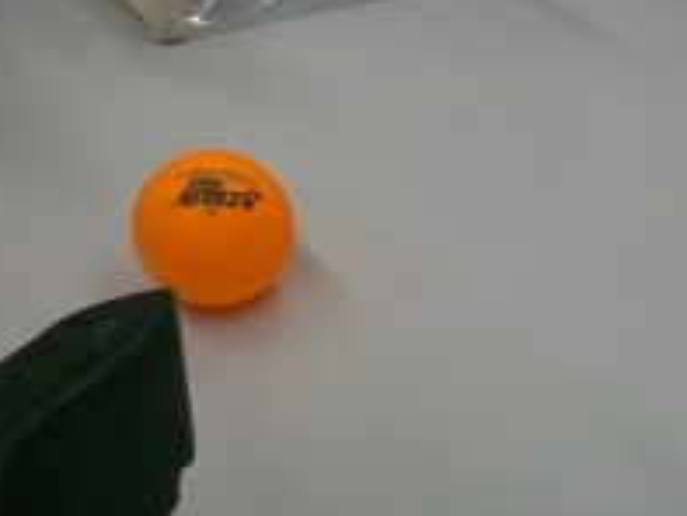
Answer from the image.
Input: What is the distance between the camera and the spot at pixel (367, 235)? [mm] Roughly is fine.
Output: Estimated at 239 millimetres.
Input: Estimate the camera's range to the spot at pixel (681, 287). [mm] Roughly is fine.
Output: 219 millimetres from the camera.
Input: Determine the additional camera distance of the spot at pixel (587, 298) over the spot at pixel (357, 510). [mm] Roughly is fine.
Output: It's 48 millimetres deeper.
